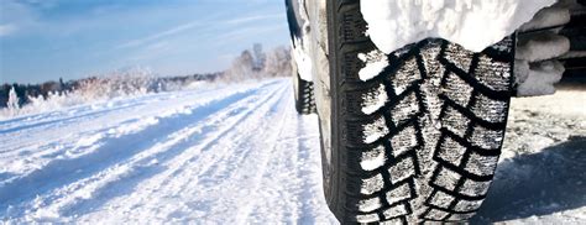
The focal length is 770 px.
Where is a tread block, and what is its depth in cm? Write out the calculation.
Position in the image: (481, 165)
Edge pixels: (466, 165), (496, 163)
Apparent size = √((496 - 466)² + (165 - 163)²) = 30 px
Real size ≈ 3.4 cm
Depth = focal length · real size / apparent size = 770 · 3.4 / 30 = 87.3 cm
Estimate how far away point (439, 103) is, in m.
0.853
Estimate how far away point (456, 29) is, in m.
0.829
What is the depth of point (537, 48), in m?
0.963
